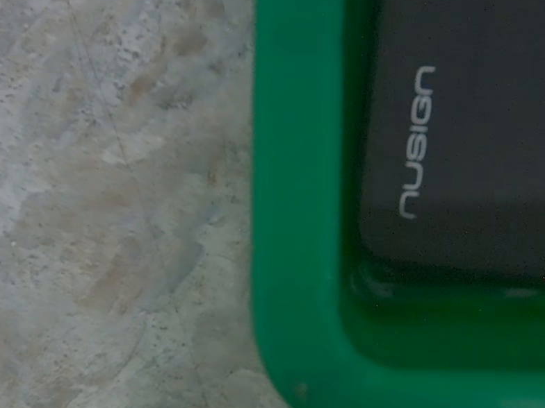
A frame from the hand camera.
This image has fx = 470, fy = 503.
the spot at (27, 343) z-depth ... 0.126 metres
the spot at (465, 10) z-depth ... 0.103 metres
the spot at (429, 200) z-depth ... 0.096 metres
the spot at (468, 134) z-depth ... 0.098 metres
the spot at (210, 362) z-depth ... 0.120 metres
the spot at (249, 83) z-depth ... 0.128 metres
